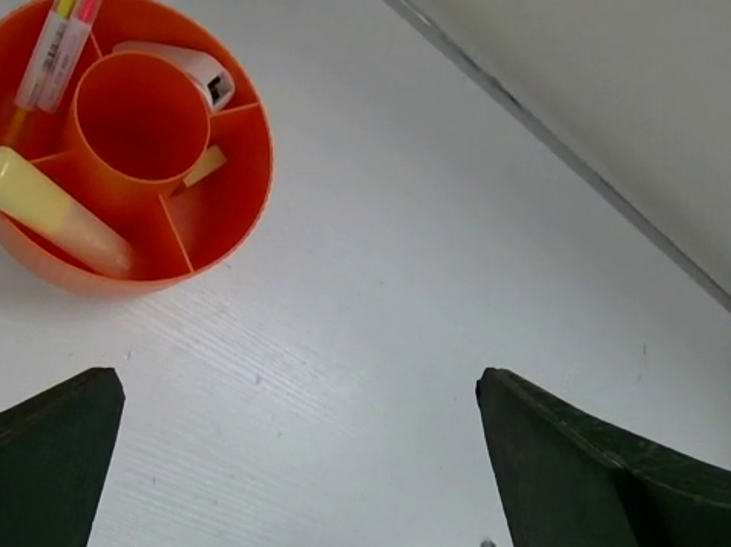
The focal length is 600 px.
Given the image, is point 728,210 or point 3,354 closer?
point 3,354

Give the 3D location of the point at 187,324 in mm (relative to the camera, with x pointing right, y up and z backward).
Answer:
(-116, -33, -383)

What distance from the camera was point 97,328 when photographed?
13.86 inches

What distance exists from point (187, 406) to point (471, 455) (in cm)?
24.4

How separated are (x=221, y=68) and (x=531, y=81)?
0.357 meters

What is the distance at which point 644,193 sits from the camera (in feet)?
2.183

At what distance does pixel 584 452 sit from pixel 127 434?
0.323 metres

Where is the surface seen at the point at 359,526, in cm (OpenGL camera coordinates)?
(-0.4, -18.5, -42.8)

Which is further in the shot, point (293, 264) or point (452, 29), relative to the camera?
point (452, 29)

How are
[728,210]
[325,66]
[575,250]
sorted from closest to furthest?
1. [325,66]
2. [575,250]
3. [728,210]

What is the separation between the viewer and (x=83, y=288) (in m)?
0.311

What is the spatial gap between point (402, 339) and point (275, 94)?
0.209 m

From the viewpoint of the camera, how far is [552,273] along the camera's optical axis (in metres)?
0.581

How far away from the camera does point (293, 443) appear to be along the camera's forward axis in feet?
1.346

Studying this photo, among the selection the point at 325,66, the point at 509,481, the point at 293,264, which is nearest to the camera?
the point at 509,481

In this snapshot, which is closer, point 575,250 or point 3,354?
point 3,354

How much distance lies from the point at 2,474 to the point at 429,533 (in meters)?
0.422

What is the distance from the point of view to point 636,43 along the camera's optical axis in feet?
1.699

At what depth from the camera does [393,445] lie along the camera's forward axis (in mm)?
455

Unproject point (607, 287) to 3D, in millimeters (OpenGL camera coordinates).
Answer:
(244, -15, -625)

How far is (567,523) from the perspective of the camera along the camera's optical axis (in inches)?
3.86

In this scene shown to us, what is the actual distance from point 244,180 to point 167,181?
0.255 feet

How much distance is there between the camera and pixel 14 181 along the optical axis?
241mm
